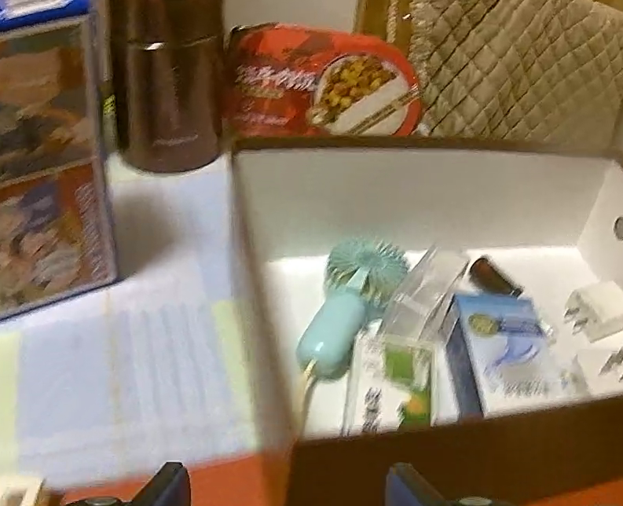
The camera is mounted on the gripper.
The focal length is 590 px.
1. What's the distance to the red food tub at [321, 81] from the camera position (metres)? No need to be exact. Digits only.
0.59
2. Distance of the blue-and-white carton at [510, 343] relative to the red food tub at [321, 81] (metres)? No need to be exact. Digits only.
0.34
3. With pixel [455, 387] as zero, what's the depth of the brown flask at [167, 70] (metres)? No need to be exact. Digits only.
0.12
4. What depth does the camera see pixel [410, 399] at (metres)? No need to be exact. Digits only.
0.35
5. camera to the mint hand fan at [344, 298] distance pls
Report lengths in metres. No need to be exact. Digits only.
0.41
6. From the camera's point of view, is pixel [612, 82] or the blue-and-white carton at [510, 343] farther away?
pixel [612, 82]
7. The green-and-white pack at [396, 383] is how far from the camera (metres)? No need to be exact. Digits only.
0.36
